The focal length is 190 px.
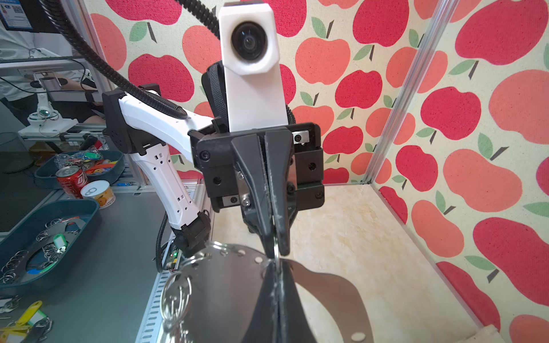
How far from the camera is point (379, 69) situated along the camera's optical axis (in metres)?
0.693

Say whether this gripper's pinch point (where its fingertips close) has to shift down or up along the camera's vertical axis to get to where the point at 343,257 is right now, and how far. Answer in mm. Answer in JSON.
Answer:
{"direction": "down", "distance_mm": 232}

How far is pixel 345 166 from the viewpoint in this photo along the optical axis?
0.919 metres

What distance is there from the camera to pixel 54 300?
460 millimetres

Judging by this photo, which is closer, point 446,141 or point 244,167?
point 244,167

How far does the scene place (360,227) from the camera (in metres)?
0.716

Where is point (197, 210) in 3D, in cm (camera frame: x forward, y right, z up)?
(50.9, -21.1, -11.6)

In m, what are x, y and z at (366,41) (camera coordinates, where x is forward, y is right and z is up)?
(0.634, 0.293, 0.377)

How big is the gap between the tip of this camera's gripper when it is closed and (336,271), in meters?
0.579

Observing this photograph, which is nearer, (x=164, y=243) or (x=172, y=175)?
(x=172, y=175)

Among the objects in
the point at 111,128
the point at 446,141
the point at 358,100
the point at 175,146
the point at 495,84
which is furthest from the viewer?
the point at 358,100

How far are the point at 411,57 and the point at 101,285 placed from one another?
115.1 centimetres

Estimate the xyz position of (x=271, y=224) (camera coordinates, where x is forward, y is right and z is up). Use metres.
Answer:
(0.090, -0.003, -0.027)

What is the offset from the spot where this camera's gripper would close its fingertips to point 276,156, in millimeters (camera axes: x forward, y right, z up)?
(29, 1, 55)

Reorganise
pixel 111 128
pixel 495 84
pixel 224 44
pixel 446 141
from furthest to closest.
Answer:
1. pixel 446 141
2. pixel 495 84
3. pixel 111 128
4. pixel 224 44

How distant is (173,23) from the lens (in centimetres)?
53.9

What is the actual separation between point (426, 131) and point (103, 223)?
1142mm

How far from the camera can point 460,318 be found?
0.513 metres

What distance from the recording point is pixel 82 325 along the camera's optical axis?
0.430 metres

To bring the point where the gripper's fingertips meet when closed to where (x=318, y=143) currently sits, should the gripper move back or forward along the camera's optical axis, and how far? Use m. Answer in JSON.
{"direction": "forward", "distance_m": 0.072}

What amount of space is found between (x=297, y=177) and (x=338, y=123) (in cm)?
68.3

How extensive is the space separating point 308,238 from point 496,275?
49.3 cm

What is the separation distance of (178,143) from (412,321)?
0.682 m

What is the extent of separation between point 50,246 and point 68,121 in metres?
0.792

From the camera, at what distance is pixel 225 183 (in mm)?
166

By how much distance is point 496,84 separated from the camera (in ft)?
1.641

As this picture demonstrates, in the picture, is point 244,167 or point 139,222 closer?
point 244,167
